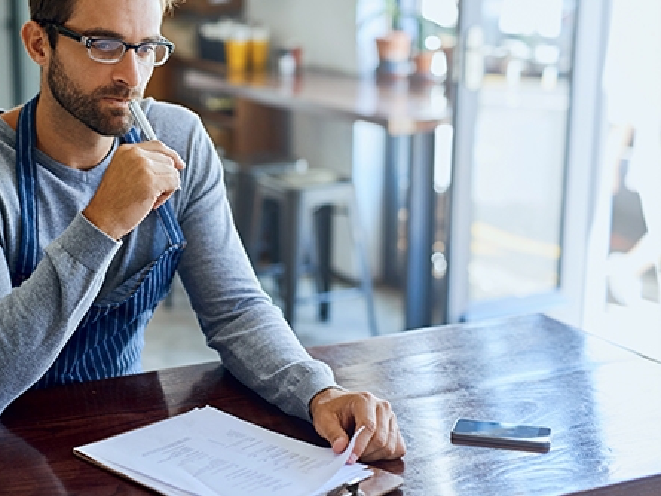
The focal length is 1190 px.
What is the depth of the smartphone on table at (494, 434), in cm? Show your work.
Opposite edges: (450, 431), (550, 441)
Physical span ≈ 11.9 cm
Span in pixels = √((550 - 450)² + (441 - 431)²) = 100 px
Distance from the camera = focal length × physical span / span in pixels = 1190 × 11.9 / 100 = 141.6 cm
